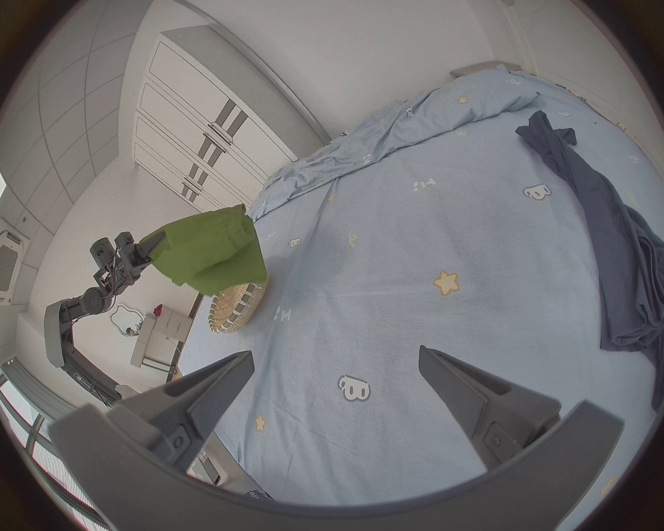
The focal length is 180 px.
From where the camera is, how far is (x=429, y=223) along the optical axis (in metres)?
0.295

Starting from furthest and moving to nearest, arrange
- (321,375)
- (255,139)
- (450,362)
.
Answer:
(255,139)
(321,375)
(450,362)

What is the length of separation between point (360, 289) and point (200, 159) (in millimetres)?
1851

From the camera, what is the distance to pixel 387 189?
418mm

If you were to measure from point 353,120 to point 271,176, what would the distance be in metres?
0.842

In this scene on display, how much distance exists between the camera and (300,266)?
46.8 cm

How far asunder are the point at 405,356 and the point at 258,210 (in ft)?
3.337

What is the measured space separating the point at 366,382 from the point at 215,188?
6.724 feet

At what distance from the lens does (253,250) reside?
13.33 inches

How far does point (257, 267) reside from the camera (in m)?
0.346

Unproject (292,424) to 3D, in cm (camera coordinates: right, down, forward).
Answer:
(-6.6, 27.1, 24.2)

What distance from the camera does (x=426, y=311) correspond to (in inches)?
8.87

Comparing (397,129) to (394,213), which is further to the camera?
(397,129)

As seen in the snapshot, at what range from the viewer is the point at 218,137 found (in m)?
1.052

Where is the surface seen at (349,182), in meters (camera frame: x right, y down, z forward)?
(0.060, -0.282, 0.566)

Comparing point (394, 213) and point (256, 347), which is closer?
point (394, 213)

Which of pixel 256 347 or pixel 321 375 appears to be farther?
pixel 256 347

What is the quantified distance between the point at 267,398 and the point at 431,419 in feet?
0.997

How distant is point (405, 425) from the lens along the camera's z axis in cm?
16.2

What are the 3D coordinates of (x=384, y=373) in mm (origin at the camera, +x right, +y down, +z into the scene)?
(72, 146, 215)

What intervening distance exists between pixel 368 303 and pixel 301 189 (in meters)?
0.652

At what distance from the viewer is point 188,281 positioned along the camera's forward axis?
0.932ft

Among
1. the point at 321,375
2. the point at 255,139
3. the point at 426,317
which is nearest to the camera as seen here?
the point at 426,317
